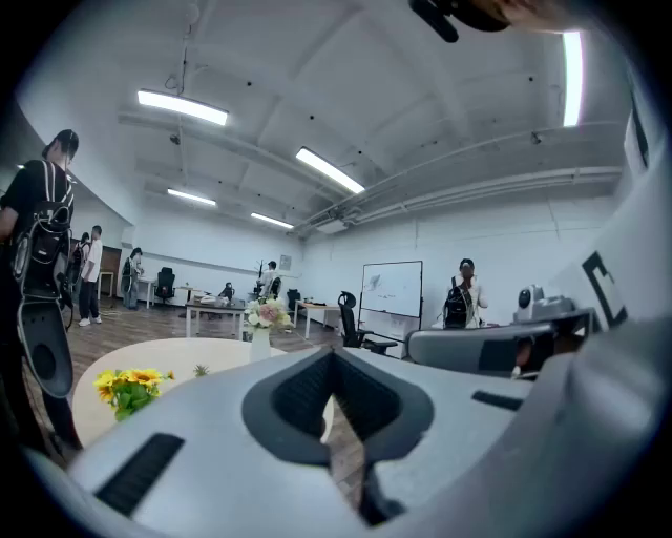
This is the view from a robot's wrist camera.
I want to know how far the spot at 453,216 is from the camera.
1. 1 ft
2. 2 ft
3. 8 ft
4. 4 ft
3
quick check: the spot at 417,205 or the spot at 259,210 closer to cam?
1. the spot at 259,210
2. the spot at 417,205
2
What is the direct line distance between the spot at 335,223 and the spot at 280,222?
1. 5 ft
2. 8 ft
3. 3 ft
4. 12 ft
1
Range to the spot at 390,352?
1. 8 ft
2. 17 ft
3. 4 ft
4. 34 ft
1
